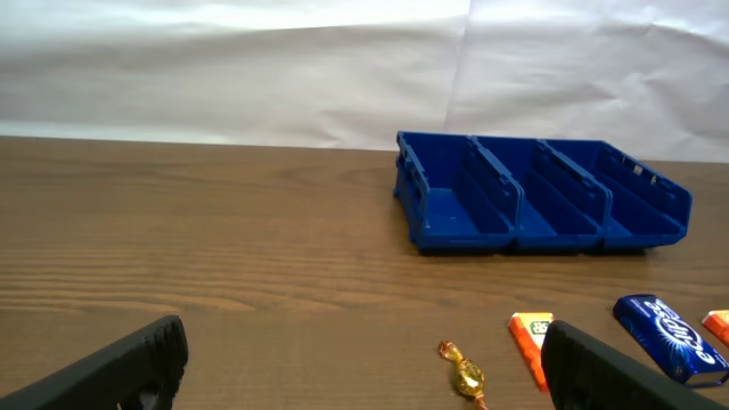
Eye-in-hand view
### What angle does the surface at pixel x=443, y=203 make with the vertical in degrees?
89 deg

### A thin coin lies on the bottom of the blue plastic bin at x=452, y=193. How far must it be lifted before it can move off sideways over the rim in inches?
3.1 inches

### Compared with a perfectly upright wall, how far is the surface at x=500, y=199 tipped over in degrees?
5 deg

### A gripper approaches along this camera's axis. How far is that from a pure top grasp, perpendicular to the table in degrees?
58 deg

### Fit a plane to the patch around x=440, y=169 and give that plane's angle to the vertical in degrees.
4 deg

